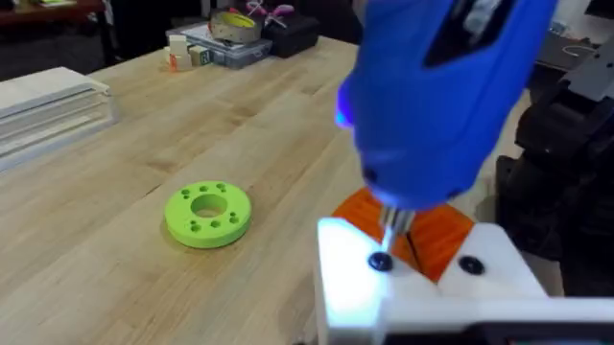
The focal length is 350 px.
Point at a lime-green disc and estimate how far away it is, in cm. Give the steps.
Location: (207, 210)
Edges: (165, 214), (249, 214)
Size in pixels = 249 - 165 = 84 px
True size ≈ 8.5 cm
Distance from the camera = focal length × true size / size in pixels = 350 × 8.5 / 84 = 35.4 cm
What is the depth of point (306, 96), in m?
0.659
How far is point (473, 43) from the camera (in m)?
0.076
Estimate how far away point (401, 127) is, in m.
0.088
